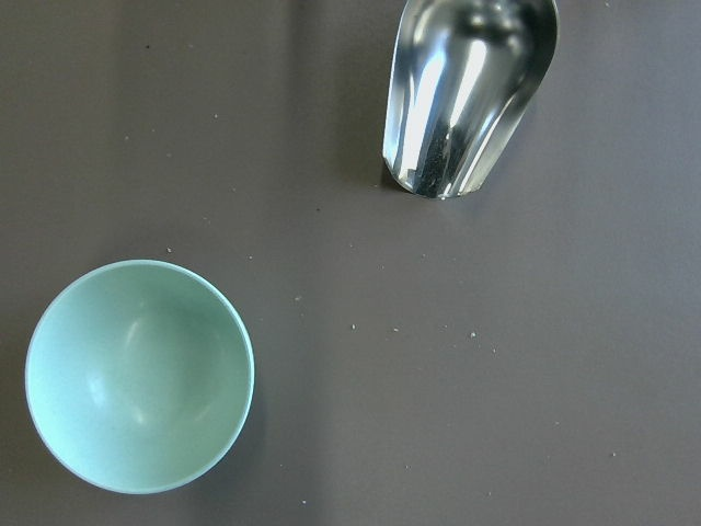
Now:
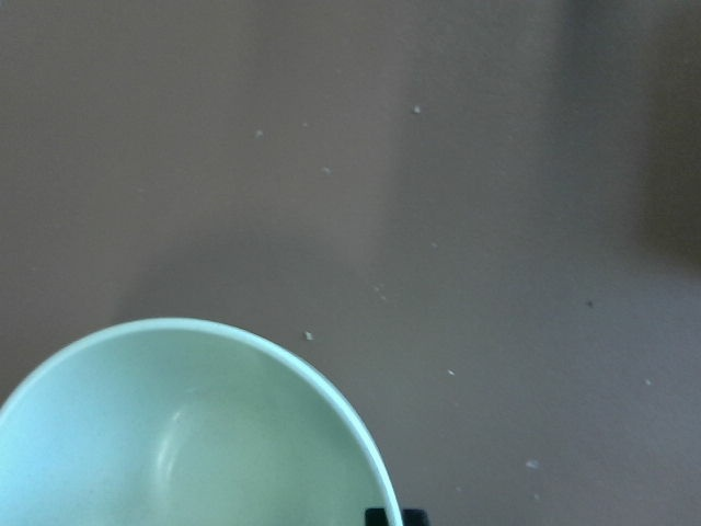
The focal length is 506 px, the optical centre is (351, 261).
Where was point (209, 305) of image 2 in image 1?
[108, 240]
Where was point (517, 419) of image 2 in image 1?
[288, 276]
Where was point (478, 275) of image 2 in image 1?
[259, 202]
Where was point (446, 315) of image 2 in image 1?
[244, 226]
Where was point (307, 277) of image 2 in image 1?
[164, 216]
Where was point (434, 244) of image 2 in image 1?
[234, 188]
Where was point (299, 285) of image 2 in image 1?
[160, 221]
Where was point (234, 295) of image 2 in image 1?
[123, 232]
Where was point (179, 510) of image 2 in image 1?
[102, 353]
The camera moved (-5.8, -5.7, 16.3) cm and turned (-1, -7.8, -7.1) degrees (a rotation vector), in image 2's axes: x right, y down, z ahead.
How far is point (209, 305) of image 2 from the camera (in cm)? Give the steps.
Same point in image 1: (108, 240)
Lens distortion: small
Without the rotation = (108, 240) rotated by (1, 7.8, 7.1) degrees = (192, 208)
Disparity in y = 208 - 305 = -97 px
Pixels from centre = 208 - 261 = -53 px
Depth = (focal length * move down - pixels from centre * move ahead) / disparity = (506 * (-5.7) - (-53) * 16.3) / (-97) = (-2884.2 - (-863.9)) / (-97) = -2020.3 / (-97) = 20.8 cm
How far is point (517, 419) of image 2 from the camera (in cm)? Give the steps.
Same point in image 1: (288, 276)
Lens distortion: small
Without the rotation = (288, 276) rotated by (1, 7.8, 7.1) degrees = (356, 264)
Disparity in x = 356 - 517 = -161 px
Pixels from centre = 356 - 351 = 5 px
Depth = (focal length * move right - pixels from centre * move ahead) / disparity = (506 * (-5.8) - 5 * 16.3) / (-161) = (-2934.8 - 81.5) / (-161) = -3016.3 / (-161) = 18.7 cm
